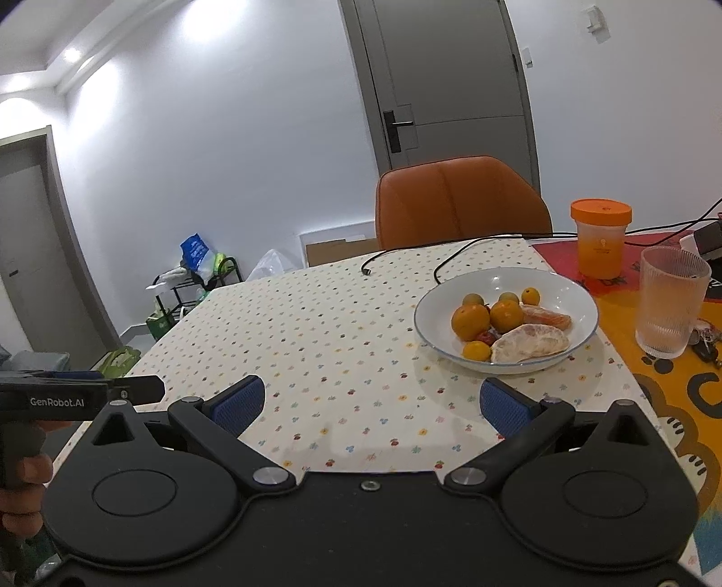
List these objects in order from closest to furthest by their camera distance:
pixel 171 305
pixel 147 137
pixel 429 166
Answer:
pixel 429 166
pixel 147 137
pixel 171 305

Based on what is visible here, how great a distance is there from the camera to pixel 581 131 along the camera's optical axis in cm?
103.9

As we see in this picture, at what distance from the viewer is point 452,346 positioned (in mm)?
358

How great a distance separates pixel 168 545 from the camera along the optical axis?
3.3 cm

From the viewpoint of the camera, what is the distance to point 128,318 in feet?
7.82

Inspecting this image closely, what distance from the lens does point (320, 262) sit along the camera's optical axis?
193.3cm

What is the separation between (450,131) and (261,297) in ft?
4.76

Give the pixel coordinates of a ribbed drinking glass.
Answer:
(673,300)

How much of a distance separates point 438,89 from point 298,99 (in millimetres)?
763

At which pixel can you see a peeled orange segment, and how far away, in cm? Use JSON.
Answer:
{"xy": [546, 316], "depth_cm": 33.4}

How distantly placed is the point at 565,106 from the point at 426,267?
117.3cm

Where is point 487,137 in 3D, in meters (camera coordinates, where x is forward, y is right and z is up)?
(1.587, 0.623, 0.864)

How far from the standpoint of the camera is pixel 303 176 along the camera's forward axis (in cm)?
179.1

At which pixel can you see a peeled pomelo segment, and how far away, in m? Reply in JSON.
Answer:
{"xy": [528, 346], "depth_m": 0.308}

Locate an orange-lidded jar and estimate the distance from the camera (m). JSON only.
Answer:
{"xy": [600, 242], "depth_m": 0.404}

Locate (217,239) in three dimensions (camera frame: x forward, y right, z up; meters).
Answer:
(1.999, -0.988, 0.379)

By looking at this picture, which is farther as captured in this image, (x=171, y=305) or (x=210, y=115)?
(x=171, y=305)

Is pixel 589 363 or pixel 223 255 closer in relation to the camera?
pixel 589 363

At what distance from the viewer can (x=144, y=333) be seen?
7.921 ft

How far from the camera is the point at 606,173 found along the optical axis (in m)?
0.95

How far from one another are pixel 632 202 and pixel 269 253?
176.5 cm
